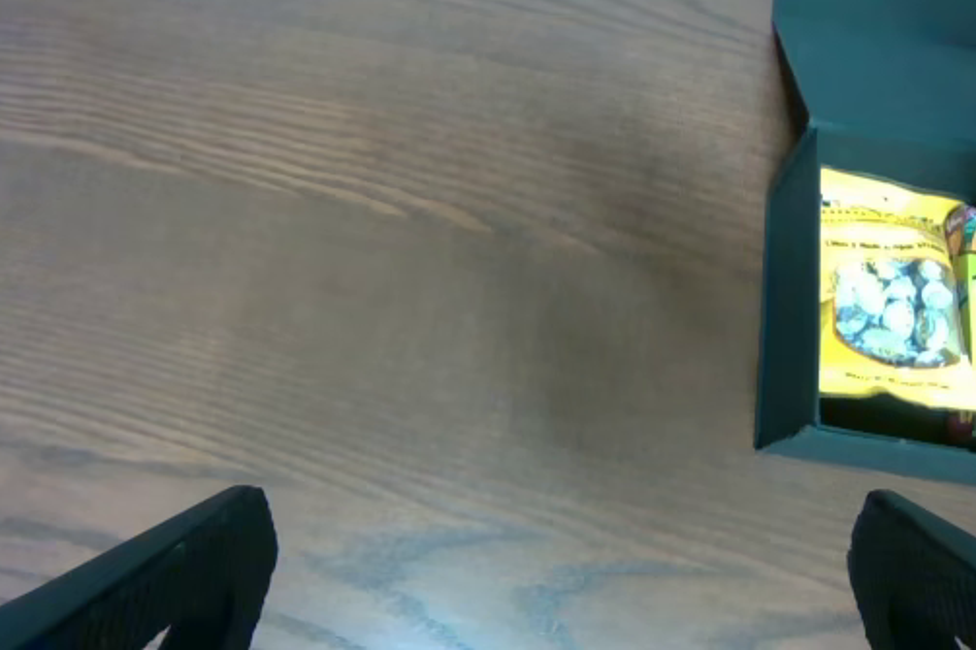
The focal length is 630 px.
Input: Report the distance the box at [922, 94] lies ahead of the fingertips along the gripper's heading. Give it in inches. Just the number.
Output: 14.4
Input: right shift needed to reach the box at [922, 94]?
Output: Yes.
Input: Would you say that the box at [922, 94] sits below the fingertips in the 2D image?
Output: No.
